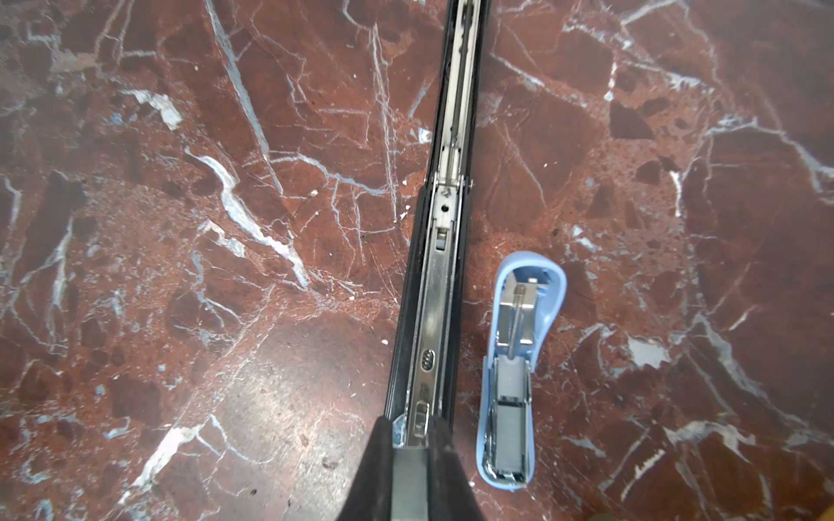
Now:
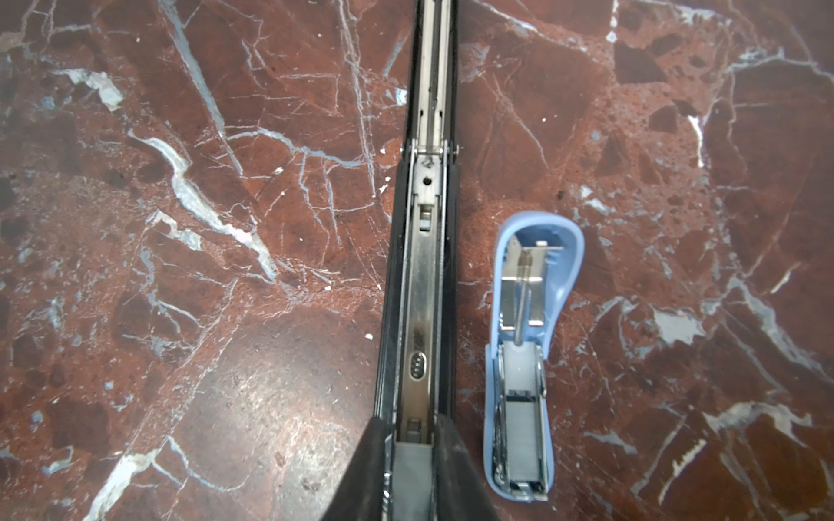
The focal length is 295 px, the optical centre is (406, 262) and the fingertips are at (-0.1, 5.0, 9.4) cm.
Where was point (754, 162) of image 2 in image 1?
[723, 216]
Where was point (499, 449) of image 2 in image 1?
[489, 444]
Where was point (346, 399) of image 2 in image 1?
[363, 394]
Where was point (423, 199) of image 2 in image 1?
[440, 223]
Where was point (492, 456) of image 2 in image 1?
[484, 450]
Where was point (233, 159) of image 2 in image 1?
[275, 180]
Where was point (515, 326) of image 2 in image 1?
[509, 343]
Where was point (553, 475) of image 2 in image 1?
[533, 470]
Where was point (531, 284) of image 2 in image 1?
[524, 310]
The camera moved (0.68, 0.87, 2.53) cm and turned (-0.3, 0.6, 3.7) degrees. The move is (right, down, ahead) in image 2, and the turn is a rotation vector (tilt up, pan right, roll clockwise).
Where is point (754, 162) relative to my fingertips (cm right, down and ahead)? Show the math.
In image 1: (723, 216)
Lens distortion: small
With the camera's turn undone = (723, 216) rotated by (0.3, -0.6, -3.7) degrees = (713, 195)
Disparity in x = 713 - 754 = -41 px
Pixels from centre = 713 - 406 = 307 px
Depth = (focal length * move right - pixels from centre * move ahead) / disparity = (295 * 0.68 - 307 * 2.53) / (-41) = (200.6 - 776.71) / (-41) = -576.11 / (-41) = 14.1 cm
Right of the camera ≈ 16.7 cm
Down from the camera ≈ -4.5 cm
From the fingertips = (right, down, depth) - fingertips = (16.7, -4.5, 14.1) - (-0.1, 5.0, 9.4) = (16.8, -9.5, 4.7) cm
Is that point where the fingertips would close? no
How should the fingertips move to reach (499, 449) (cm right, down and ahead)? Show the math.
In image 1: (489, 444)
Lens distortion: small, but non-square pixels can throw off triangulation
Depth ≈ 12.1 cm
Right of the camera ≈ 3.8 cm
Down from the camera ≈ 7.2 cm
From the fingertips = (right, down, depth) - fingertips = (3.8, 7.2, 12.1) - (-0.1, 5.0, 9.4) = (3.9, 2.2, 2.7) cm
Is that point where the fingertips would close? no
